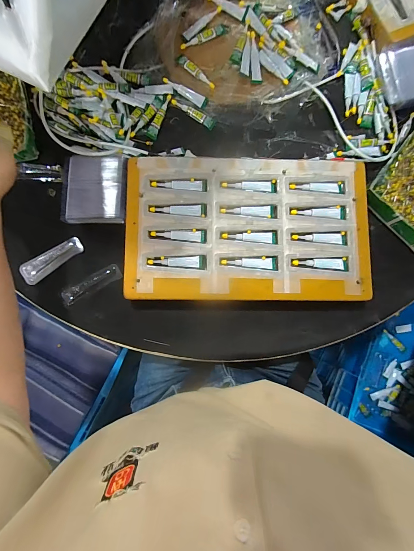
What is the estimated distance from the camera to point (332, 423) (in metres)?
0.286

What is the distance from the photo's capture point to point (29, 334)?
0.584m

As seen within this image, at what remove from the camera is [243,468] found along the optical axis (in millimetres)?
202

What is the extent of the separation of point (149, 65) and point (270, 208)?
33.9cm

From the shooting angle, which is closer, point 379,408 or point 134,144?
point 134,144

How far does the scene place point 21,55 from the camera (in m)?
0.299

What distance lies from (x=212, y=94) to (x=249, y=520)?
56.7cm

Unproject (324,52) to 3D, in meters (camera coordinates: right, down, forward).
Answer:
(0.215, -0.410, 0.496)

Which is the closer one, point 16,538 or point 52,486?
point 16,538

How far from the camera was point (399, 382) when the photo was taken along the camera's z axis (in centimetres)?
72.3

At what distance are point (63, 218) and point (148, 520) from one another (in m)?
0.403

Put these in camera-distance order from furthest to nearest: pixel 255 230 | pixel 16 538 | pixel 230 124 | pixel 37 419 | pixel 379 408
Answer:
pixel 379 408, pixel 37 419, pixel 230 124, pixel 255 230, pixel 16 538

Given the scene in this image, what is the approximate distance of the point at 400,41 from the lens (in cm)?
47.1

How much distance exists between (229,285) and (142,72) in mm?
406

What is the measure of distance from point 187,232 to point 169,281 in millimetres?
81

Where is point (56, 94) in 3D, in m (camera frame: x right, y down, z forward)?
(-0.254, -0.305, 0.456)

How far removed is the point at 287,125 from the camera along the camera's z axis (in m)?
0.484

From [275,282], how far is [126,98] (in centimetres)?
40.0

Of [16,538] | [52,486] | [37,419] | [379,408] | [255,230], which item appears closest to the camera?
[16,538]

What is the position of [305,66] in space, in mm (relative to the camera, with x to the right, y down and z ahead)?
(177, -375, 485)

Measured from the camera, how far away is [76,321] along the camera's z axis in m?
0.437

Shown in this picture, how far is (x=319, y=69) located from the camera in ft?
1.604

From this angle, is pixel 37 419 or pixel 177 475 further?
pixel 37 419
